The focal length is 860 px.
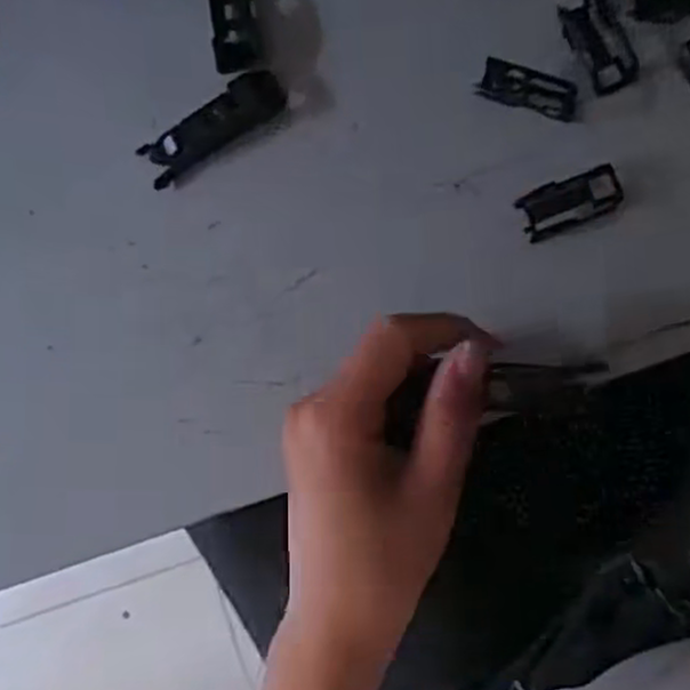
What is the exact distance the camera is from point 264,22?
36.3cm

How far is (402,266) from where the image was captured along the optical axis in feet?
1.191

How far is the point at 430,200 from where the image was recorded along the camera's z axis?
359 mm

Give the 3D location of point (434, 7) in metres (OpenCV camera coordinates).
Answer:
(0.038, -0.141, 0.354)

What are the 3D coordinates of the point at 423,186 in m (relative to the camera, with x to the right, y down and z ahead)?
(0.033, -0.067, 0.359)

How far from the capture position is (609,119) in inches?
13.63

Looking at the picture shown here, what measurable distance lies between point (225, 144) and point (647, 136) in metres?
0.175

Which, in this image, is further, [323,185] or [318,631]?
[323,185]

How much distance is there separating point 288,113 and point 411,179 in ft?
0.196

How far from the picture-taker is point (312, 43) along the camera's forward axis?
0.361 metres

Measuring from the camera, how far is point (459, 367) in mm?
291

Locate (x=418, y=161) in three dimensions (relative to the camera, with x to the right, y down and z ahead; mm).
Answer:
(31, -77, 358)

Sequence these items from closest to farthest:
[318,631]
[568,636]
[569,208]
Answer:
[318,631], [569,208], [568,636]

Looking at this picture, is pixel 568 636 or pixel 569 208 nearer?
pixel 569 208

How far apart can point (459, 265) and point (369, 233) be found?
0.133ft

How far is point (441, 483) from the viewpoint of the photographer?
0.292 meters

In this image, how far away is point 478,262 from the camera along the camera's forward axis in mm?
359

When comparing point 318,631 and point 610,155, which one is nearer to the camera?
point 318,631

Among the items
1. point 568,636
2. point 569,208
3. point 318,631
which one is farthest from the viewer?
point 568,636

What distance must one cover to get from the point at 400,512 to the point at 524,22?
206 millimetres

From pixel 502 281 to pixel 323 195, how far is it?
84 mm

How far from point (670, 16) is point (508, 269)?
0.120 metres

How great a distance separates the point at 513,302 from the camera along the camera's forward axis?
357mm
